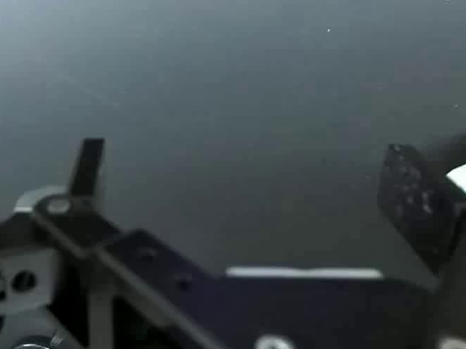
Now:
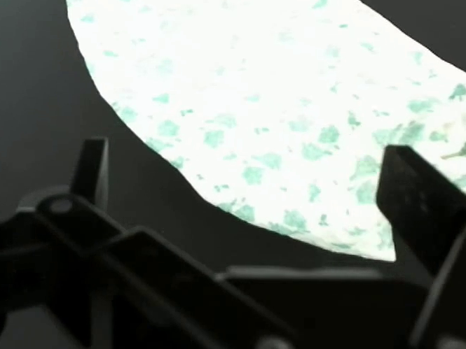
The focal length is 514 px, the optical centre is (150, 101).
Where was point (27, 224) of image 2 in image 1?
on the gripper
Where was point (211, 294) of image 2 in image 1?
on the gripper
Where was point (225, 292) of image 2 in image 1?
on the gripper
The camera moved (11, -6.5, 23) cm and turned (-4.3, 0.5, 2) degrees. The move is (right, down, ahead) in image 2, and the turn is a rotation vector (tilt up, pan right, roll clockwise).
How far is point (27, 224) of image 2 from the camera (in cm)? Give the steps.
In image 1: it moves with the camera, so can't triangulate
Estimated depth ≈ 11.6 cm
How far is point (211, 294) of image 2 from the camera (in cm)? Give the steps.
In image 1: it moves with the camera, so can't triangulate
Estimated depth ≈ 8.2 cm
